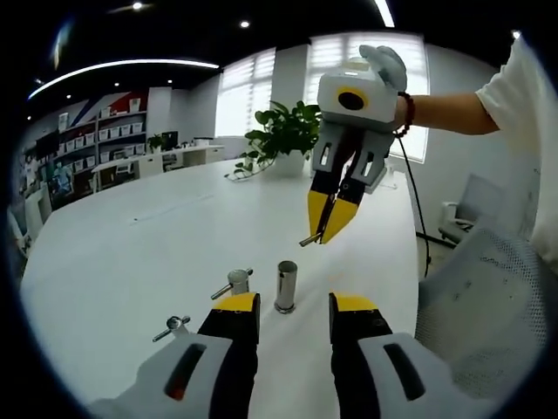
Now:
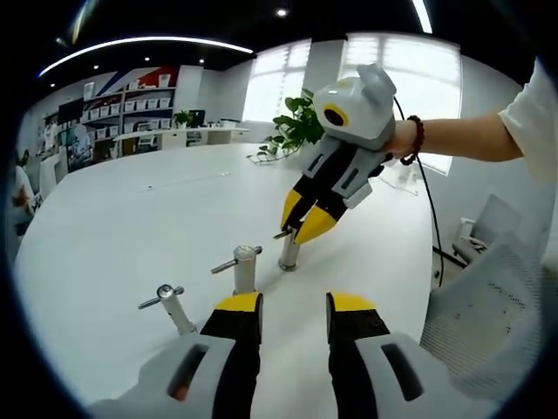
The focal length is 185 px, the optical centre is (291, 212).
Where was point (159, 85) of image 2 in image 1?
[131, 110]
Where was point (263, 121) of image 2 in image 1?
[236, 135]
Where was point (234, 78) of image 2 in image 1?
[202, 95]
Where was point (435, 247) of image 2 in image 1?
[421, 234]
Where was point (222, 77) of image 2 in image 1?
[191, 95]
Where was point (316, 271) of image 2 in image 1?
[307, 281]
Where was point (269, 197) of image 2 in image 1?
[252, 215]
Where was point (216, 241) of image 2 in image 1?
[209, 266]
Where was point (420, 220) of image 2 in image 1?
[401, 214]
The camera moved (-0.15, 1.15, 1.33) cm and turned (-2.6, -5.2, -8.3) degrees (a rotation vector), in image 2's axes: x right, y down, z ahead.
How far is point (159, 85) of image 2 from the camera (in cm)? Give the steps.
Same point in image 1: (131, 110)
Lens distortion: too large to triangulate
Estimated depth ≈ 290.3 cm
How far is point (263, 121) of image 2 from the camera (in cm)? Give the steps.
Same point in image 1: (236, 135)
Lens distortion: too large to triangulate
Estimated depth ≈ 341.1 cm
